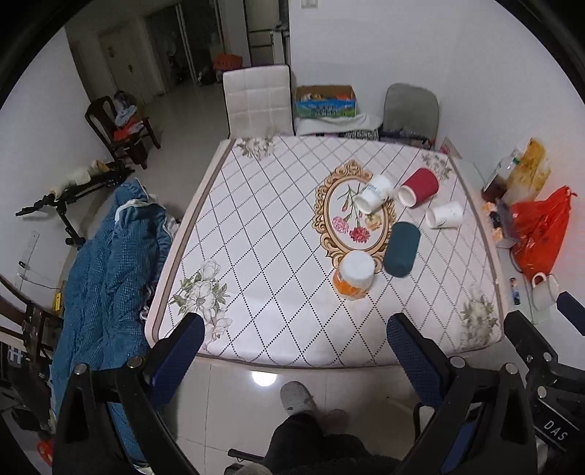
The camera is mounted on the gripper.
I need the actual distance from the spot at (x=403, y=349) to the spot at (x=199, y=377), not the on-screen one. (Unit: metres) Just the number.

1.221

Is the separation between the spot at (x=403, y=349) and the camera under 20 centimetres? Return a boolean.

True

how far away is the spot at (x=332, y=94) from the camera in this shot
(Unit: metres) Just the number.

1.170

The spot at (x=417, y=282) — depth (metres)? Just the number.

0.456

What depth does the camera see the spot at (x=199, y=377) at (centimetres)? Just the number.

96.8

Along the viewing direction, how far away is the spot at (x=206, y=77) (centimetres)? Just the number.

291.9

